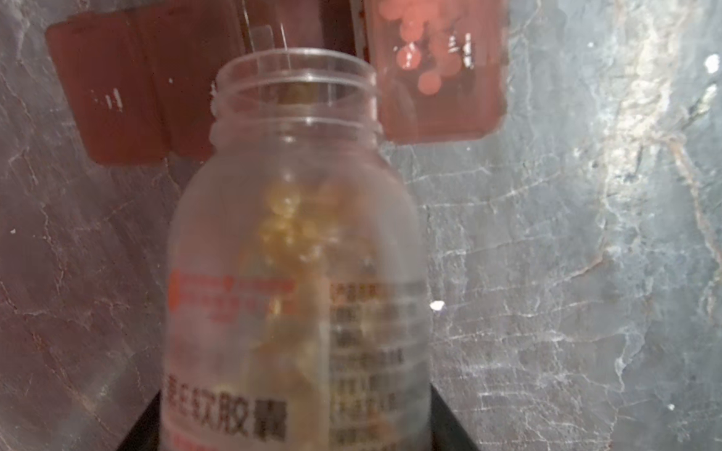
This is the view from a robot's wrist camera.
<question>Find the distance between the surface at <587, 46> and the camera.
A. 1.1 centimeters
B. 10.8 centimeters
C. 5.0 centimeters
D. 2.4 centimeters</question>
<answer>B.</answer>
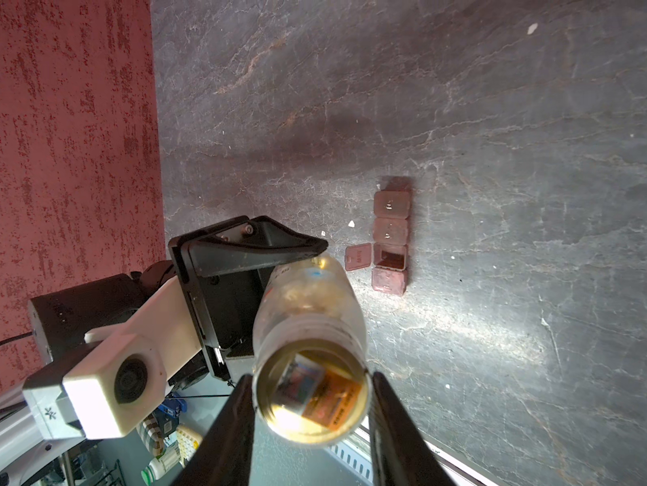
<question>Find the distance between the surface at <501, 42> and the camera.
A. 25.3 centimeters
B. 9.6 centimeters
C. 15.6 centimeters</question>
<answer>A.</answer>
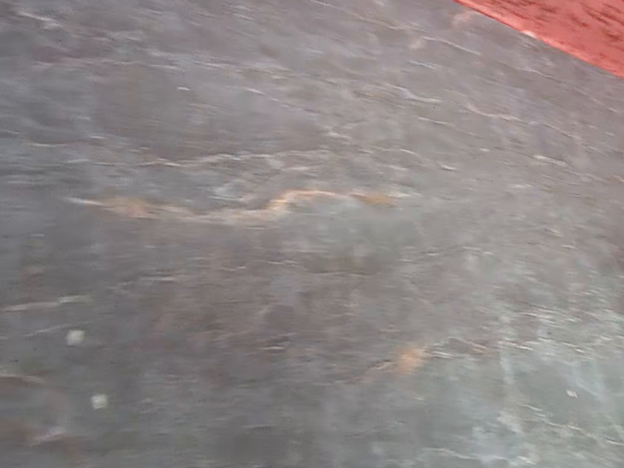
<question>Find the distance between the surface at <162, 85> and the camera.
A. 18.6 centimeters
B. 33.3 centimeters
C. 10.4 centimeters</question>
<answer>B.</answer>
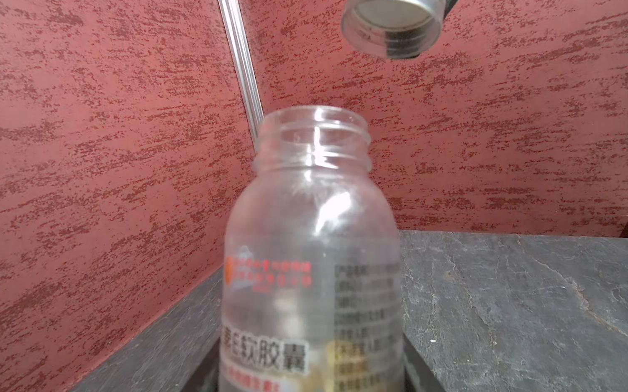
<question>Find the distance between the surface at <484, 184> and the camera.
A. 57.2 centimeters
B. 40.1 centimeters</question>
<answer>A.</answer>
